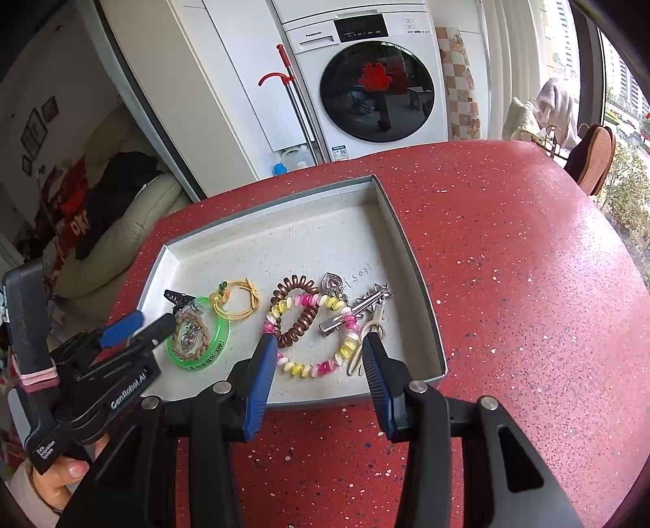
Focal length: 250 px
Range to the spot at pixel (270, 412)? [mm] 168 mm or so.
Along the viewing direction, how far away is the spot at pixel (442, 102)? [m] Somewhere near 0.809 m.
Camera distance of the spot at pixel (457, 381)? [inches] About 5.6 in.
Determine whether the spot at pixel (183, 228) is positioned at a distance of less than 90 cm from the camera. Yep
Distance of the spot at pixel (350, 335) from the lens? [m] 0.172 m or so.
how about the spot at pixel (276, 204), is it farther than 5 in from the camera Yep
